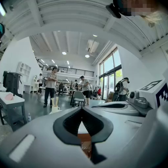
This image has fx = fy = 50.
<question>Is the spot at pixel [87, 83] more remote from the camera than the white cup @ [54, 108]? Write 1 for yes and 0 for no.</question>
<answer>1</answer>
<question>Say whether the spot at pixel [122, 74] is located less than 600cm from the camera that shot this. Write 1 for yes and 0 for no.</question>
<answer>1</answer>
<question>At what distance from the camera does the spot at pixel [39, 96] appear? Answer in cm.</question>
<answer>248.5cm.</answer>
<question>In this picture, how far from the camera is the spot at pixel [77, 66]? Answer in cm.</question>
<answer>693.4cm.</answer>
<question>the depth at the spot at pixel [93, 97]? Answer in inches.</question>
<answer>193.8in.</answer>
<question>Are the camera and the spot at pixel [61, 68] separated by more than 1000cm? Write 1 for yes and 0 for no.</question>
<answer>0</answer>
